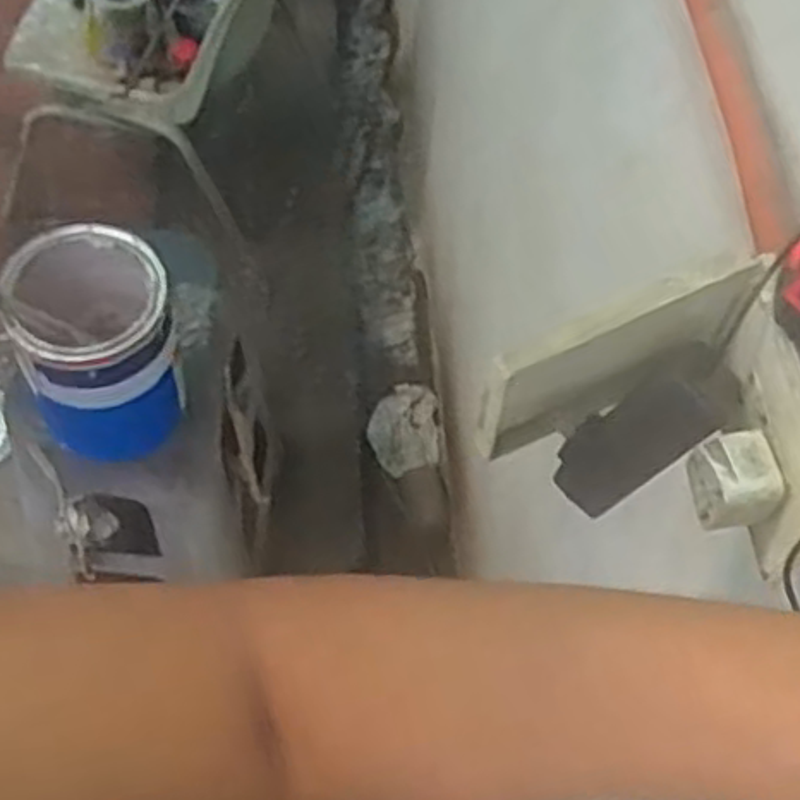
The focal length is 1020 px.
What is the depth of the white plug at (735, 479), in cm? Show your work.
Edge pixels: (738, 430), (738, 528)
Physical size ≈ 4.4 cm
Apparent size = 528 − 430 = 98 px
Depth = focal length × physical size ÷ apparent size = 1020 × 4.4 ÷ 98 = 45.8 cm
